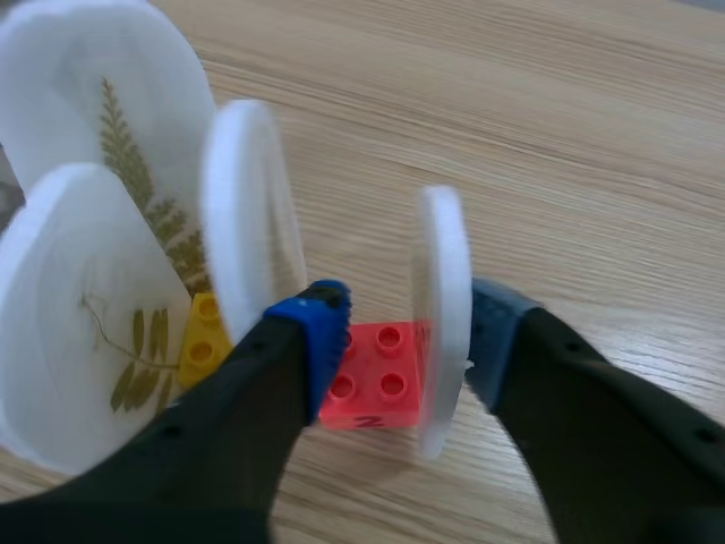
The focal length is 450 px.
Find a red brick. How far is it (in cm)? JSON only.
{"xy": [380, 377], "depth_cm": 14.2}
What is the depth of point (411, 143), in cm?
22.8
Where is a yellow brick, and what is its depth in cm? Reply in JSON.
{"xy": [203, 340], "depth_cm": 14.4}
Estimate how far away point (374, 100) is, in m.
0.241
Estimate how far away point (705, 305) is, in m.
0.201
